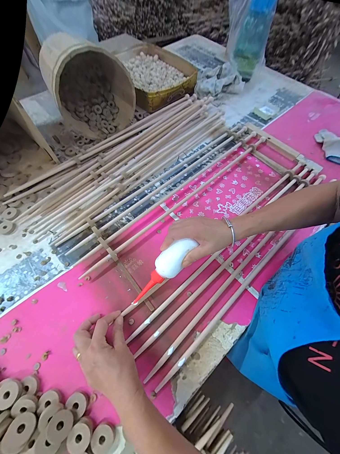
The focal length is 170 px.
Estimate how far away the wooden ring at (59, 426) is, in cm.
26.9
